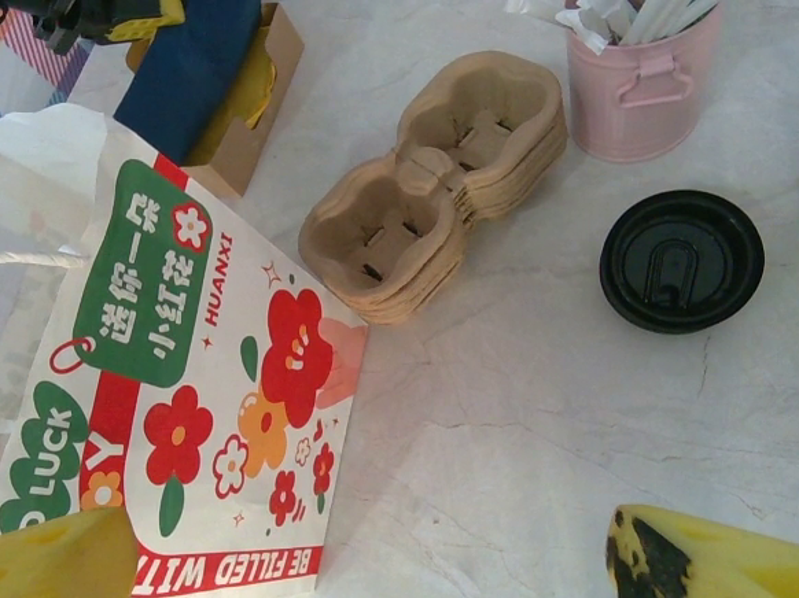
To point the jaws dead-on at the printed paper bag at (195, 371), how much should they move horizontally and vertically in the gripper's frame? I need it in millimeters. 83 mm to the left, 60 mm down
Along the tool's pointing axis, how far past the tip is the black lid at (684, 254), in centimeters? About 27.0 cm
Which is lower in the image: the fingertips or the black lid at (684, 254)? The fingertips
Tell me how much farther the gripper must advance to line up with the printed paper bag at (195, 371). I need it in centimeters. About 15.8 cm
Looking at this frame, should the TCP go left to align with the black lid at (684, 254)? No
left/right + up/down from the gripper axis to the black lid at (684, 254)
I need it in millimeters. 209 mm to the right, 37 mm down
